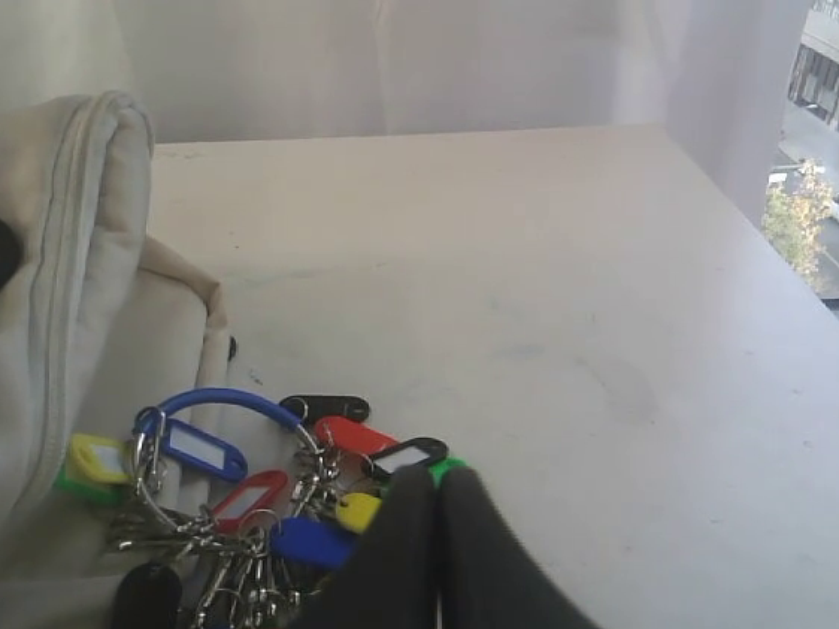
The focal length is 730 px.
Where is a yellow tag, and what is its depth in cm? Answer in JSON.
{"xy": [359, 507], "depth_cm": 31.2}
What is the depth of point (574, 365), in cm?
41.4
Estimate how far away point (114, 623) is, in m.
0.259
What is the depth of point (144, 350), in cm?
37.0
